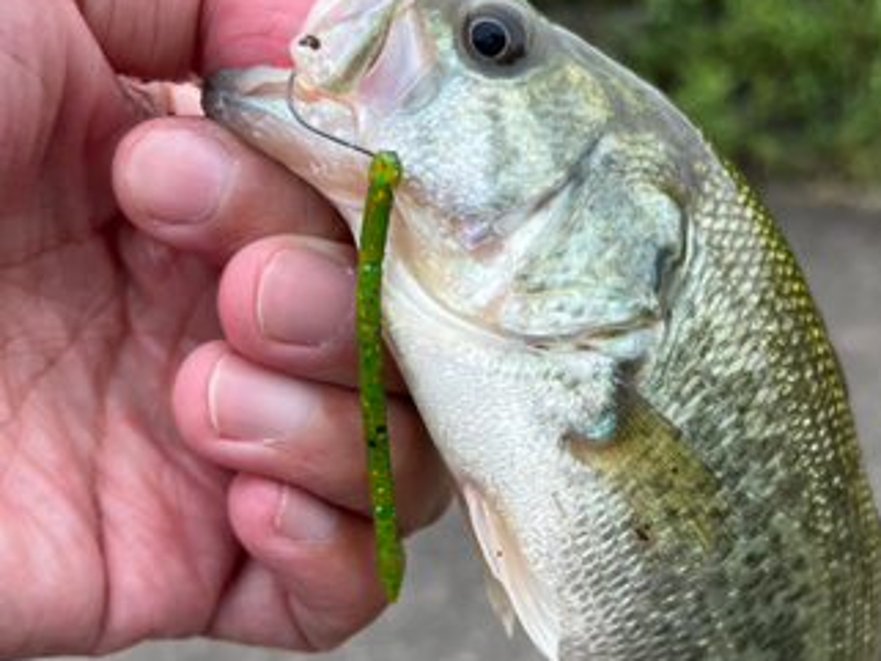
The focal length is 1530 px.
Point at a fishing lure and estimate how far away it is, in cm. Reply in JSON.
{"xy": [374, 346], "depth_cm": 26.1}
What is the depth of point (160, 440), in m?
0.356
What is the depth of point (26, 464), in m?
0.338
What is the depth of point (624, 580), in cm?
29.0
